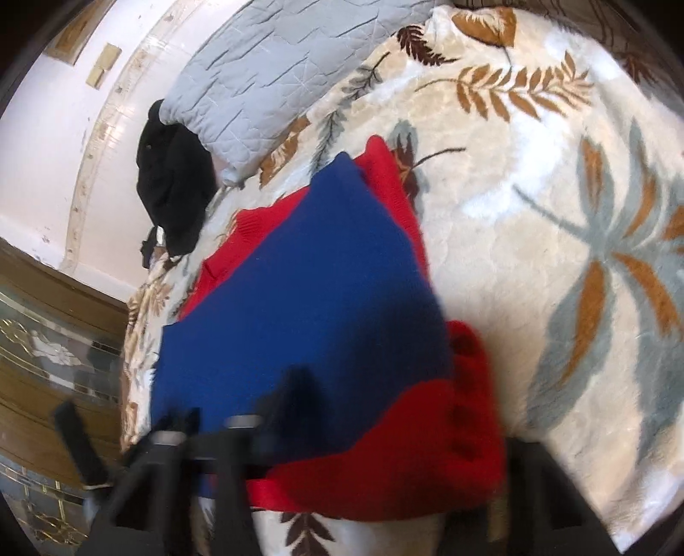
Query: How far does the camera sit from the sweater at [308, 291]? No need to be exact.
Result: approx. 15 centimeters
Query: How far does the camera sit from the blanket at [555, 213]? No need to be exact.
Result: approx. 9 centimeters
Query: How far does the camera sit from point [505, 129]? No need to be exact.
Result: approx. 13 centimeters
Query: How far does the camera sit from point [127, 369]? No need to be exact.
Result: approx. 62 centimeters
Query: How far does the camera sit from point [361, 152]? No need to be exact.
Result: approx. 23 centimeters
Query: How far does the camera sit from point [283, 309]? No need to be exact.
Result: approx. 17 centimeters
